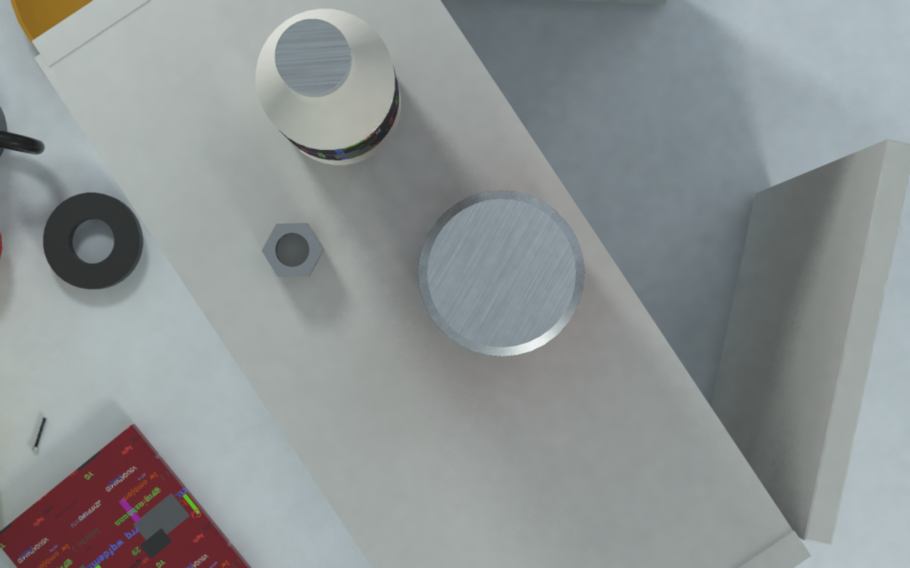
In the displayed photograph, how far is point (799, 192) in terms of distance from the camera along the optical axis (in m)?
1.567

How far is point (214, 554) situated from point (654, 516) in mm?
617

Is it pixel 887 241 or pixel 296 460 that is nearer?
pixel 887 241

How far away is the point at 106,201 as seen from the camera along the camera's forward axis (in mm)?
1806

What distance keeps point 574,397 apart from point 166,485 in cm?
61.5

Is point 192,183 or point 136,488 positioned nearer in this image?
point 192,183

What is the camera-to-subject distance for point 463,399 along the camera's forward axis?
4.118 feet

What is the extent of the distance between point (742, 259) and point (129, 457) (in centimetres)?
45.1

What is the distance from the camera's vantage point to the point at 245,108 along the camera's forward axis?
4.124 feet

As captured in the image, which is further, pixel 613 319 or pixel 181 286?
pixel 181 286

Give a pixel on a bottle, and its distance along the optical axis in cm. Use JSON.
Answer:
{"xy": [329, 86], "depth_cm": 102.6}

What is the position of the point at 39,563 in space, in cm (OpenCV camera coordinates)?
(-29.1, 19.6, 180.6)

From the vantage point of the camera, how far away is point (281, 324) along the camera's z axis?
125.6 cm

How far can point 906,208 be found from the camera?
1.824 metres

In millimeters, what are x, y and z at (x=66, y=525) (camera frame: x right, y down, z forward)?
(-272, 169, 1806)

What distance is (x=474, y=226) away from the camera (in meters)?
1.146

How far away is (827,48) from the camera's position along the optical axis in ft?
5.990

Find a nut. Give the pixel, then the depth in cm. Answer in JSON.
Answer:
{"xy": [274, 244], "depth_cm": 124.3}

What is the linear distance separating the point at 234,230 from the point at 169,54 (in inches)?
3.61
